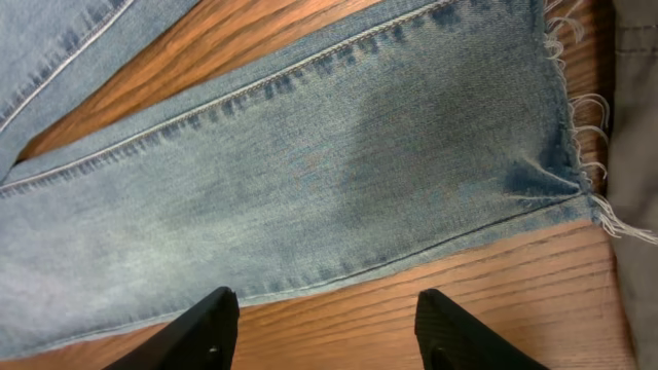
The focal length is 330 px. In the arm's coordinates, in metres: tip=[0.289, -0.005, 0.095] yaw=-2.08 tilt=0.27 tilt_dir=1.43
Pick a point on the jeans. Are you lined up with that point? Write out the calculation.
Jeans: pixel (368, 154)
Where the gripper would land: (374, 155)
Gap right in the picture ≈ -0.004 m
Gap up in the picture ≈ 0.000 m
Picture right, in the arm's axes = (cos(yaw), sin(yaw)) = (cos(-2.08), sin(-2.08)) = (-0.487, -0.873)
Picture up, in the arm's axes = (-sin(yaw), cos(yaw)) = (0.873, -0.487)
Move = gap right × picture right + gap up × picture up = -0.004 × (-0.487, -0.873) + 0.000 × (0.873, -0.487) = (0.002, 0.003) m
New position = tip + move = (0.289, -0.005) + (0.002, 0.003) = (0.291, -0.002) m
Length of the move = √(0.002² + 0.003²) = 0.004 m
Lined up (within 0.02 m)? 0.004 < 0.02, so yes
